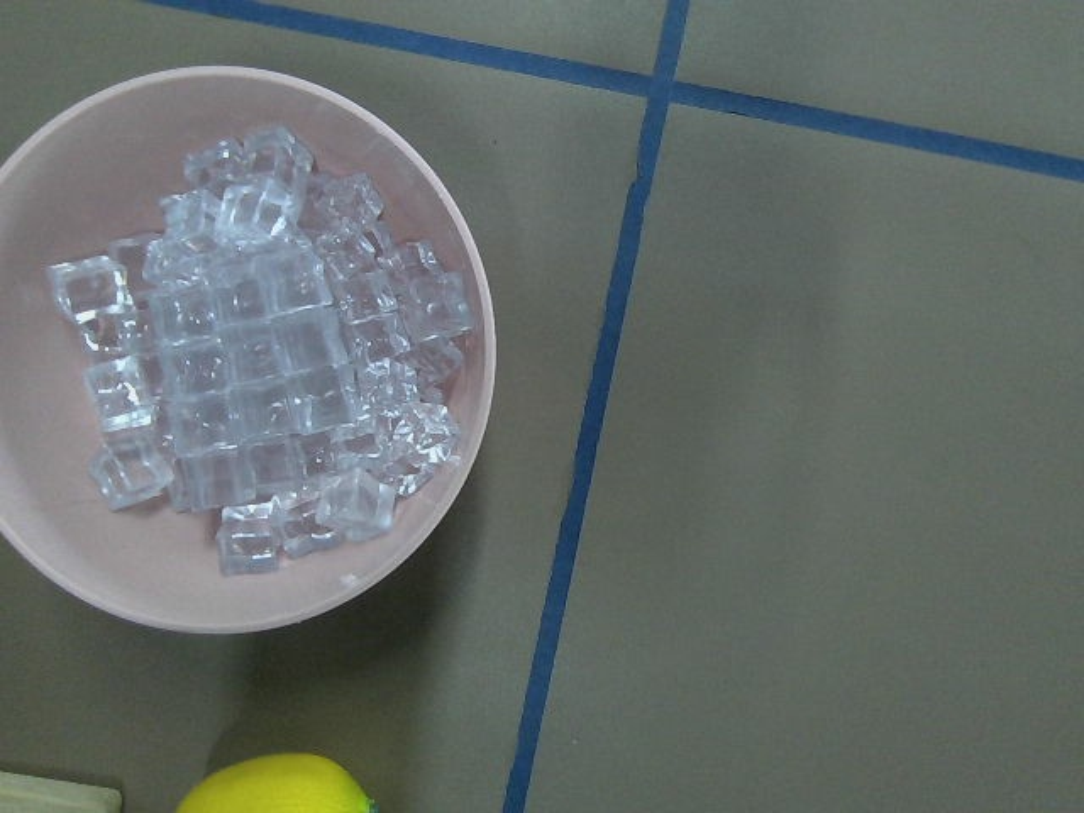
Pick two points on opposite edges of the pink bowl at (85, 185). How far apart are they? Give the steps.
Actual span ≈ 20.0 cm
Edge pixels: (247, 68), (247, 630)
Apparent span = 630 - 68 = 562 px
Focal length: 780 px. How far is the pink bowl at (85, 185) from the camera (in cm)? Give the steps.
Distance from the camera = focal length · actual span / apparent span = 780 · 20.0 / 562 = 27.8 cm
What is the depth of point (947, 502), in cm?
36.7
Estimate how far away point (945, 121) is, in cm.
36.4
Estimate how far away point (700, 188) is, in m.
0.367
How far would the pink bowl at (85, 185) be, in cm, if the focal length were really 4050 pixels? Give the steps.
Distance from the camera = focal length · actual span / apparent span = 4050 · 20.0 / 562 = 144.1 cm
